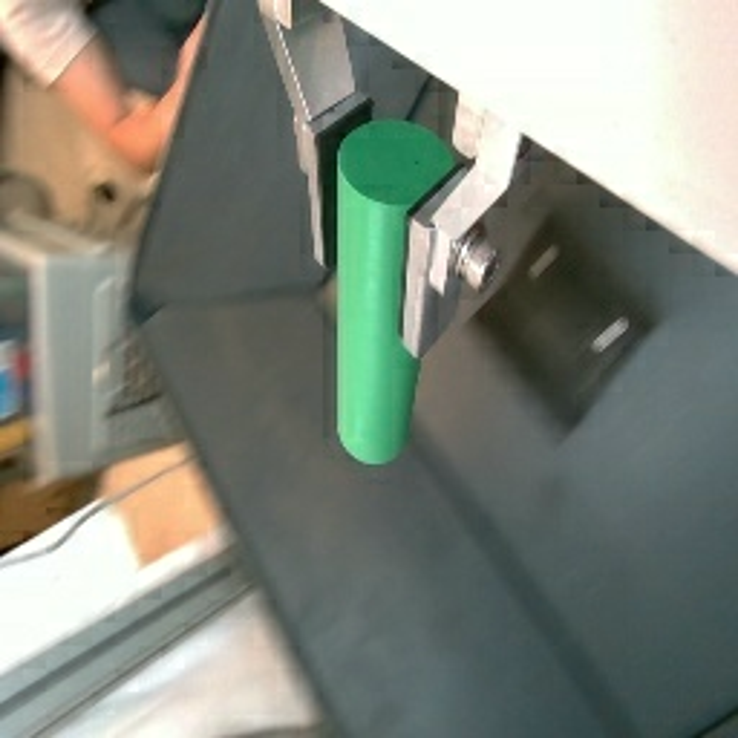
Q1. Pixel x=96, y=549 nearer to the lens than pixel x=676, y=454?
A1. No

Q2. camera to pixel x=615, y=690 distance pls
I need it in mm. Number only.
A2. 419

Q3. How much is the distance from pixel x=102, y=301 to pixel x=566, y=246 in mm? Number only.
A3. 783

